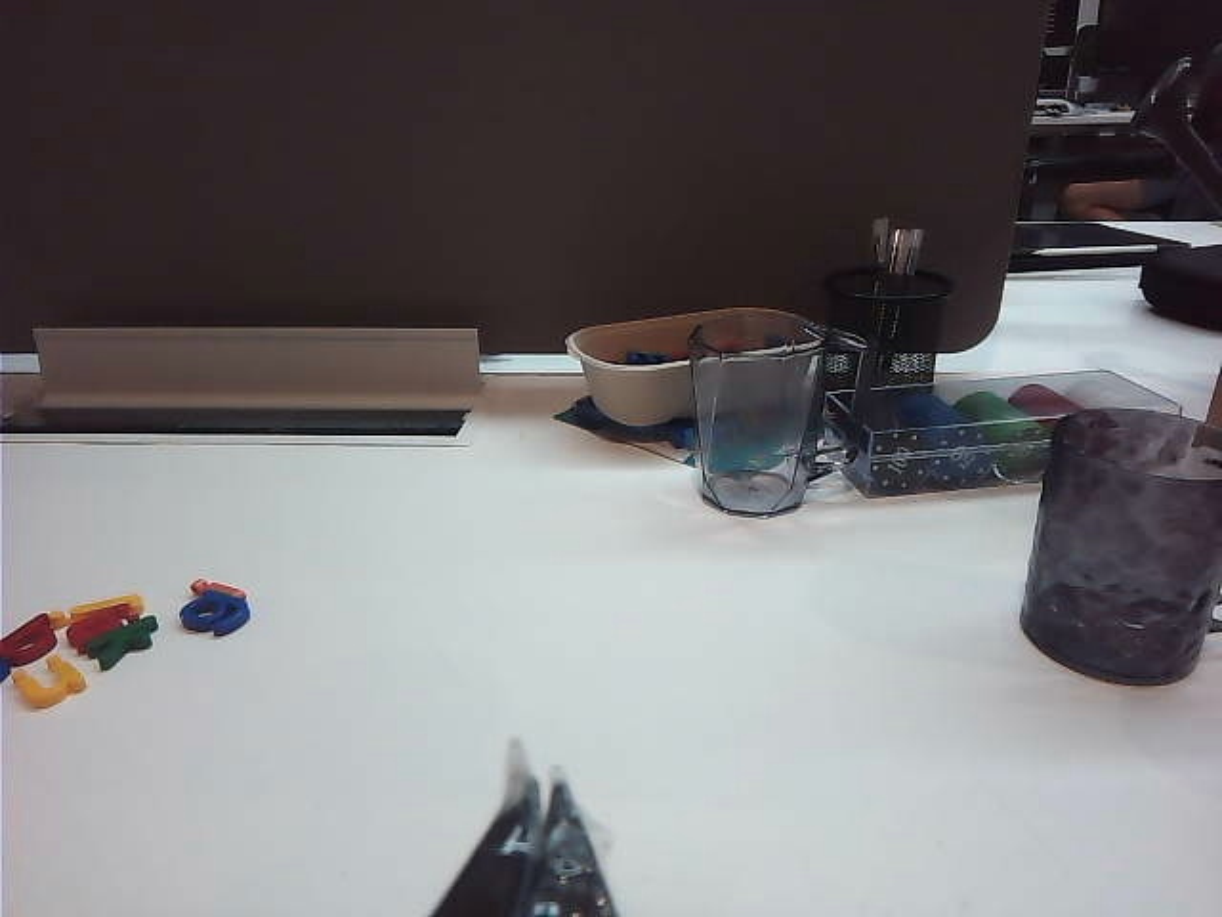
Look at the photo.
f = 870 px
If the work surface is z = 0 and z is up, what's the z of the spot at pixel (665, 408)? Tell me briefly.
Measured up from the work surface, the spot at pixel (665, 408) is at 1.1in.
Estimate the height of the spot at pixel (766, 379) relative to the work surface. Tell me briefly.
Measured up from the work surface, the spot at pixel (766, 379) is at 3.4in.
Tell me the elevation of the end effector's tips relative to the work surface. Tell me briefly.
To bring its tips level with the work surface, the hand must descend 6.8in.
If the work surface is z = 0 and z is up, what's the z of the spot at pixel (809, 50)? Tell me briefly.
Relative to the work surface, the height of the spot at pixel (809, 50) is 9.7in.
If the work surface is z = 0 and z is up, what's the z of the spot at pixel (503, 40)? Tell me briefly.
Measured up from the work surface, the spot at pixel (503, 40) is at 10.1in.
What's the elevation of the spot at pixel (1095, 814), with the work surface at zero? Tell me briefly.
Relative to the work surface, the height of the spot at pixel (1095, 814) is 0.0in.
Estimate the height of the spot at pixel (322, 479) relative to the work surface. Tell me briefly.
Relative to the work surface, the height of the spot at pixel (322, 479) is 0.0in.
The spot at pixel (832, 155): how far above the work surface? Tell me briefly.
The spot at pixel (832, 155) is 7.0in above the work surface.
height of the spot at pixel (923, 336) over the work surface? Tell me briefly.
Relative to the work surface, the height of the spot at pixel (923, 336) is 2.4in.
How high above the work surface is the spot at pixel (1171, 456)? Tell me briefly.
Measured up from the work surface, the spot at pixel (1171, 456) is at 3.3in.
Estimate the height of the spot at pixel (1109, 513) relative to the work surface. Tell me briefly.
Measured up from the work surface, the spot at pixel (1109, 513) is at 3.0in.
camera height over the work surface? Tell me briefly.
The camera is 9.7in above the work surface.
